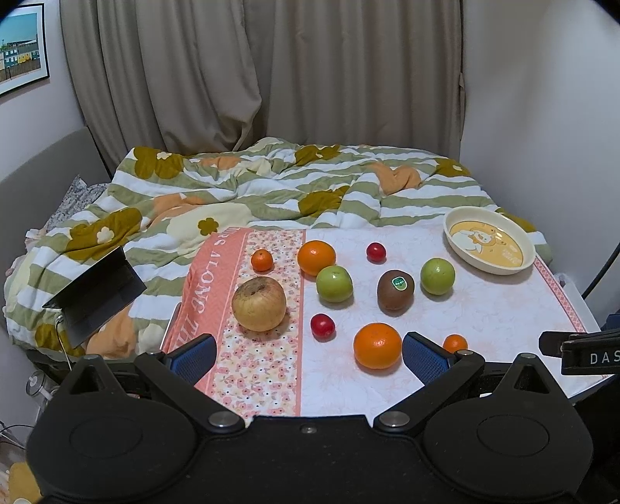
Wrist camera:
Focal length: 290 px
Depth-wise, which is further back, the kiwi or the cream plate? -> The cream plate.
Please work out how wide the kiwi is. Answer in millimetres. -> 52 millimeters.
